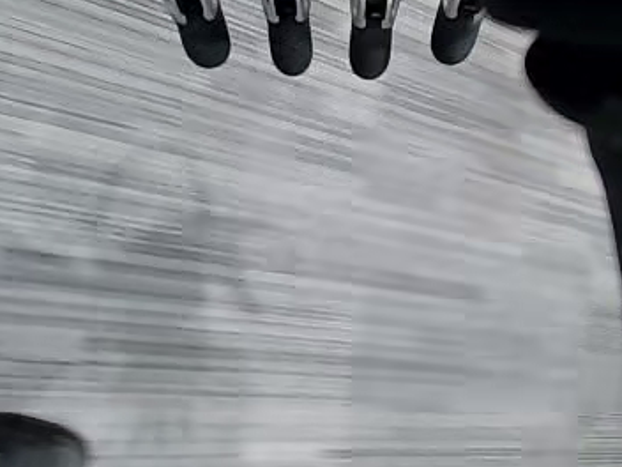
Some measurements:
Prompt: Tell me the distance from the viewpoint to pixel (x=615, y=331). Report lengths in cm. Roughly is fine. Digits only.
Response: 96

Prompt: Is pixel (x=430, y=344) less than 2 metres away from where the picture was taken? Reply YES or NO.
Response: YES.

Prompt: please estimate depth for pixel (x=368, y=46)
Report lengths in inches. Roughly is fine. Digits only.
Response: 7

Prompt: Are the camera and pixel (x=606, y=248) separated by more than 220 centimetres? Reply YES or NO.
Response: NO.

